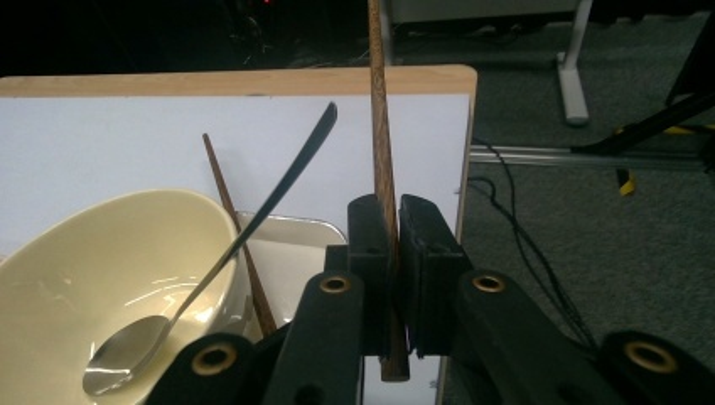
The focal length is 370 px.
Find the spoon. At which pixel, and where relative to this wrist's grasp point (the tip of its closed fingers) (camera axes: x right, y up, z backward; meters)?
[130, 355], offset (-0.120, -0.069, -0.066)

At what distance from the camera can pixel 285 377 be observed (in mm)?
50

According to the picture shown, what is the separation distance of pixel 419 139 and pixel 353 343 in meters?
0.257

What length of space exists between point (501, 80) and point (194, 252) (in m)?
1.631

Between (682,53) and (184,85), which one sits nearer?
(184,85)

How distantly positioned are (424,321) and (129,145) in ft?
1.249

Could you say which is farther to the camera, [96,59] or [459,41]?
[459,41]

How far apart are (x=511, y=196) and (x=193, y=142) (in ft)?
3.274

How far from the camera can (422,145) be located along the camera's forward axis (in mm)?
290

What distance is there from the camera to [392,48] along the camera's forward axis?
1.625m

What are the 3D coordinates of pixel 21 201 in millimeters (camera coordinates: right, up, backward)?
(-298, 1, -323)

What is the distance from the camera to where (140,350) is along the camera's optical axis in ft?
0.588

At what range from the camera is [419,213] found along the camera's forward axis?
0.305 feet

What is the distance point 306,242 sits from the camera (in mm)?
231

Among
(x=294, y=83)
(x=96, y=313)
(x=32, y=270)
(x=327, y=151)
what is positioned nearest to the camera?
(x=32, y=270)

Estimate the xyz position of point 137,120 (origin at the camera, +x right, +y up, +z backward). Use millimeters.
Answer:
(-239, 89, -396)

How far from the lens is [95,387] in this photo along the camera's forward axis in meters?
0.173

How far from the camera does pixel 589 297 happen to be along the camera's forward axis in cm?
86.9
